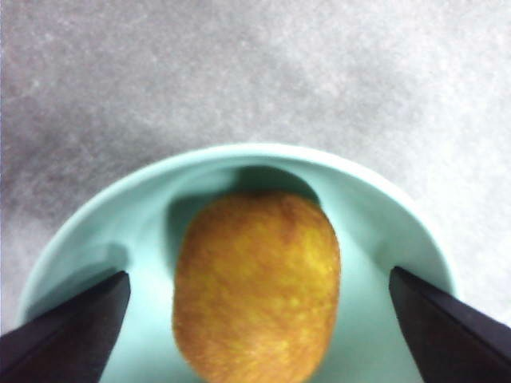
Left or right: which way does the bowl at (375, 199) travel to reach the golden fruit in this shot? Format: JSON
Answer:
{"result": "left"}
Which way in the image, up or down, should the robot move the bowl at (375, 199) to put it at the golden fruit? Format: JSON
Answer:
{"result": "down"}
